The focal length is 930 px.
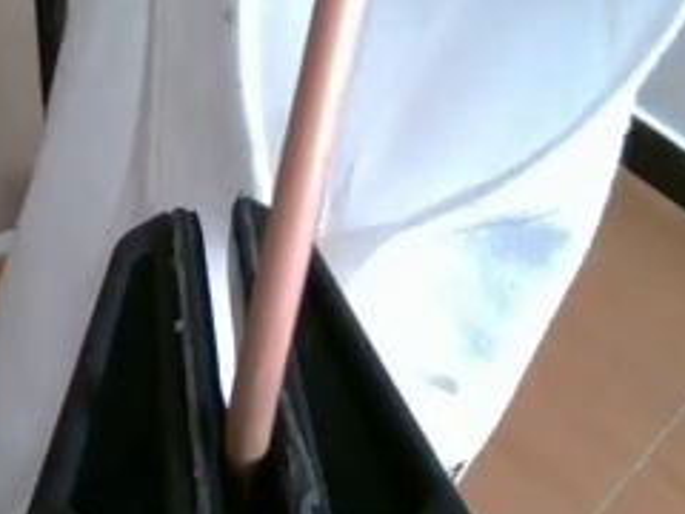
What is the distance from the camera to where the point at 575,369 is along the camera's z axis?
1325 millimetres

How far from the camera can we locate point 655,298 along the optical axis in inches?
55.82

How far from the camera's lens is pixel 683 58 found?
140.0cm

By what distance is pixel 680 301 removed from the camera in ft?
4.664

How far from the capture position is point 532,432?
1.259 m

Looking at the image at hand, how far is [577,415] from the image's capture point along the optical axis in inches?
50.55

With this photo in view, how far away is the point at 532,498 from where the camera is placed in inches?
47.44

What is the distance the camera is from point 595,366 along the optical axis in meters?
1.333

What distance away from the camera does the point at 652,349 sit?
1.364 m
